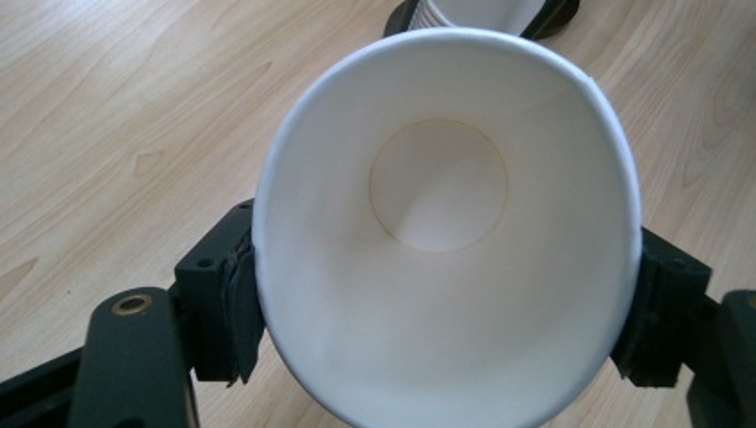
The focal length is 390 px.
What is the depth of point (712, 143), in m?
0.31
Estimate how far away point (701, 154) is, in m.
0.30
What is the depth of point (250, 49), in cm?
26.5
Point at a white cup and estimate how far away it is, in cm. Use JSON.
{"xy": [448, 225], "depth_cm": 13.5}
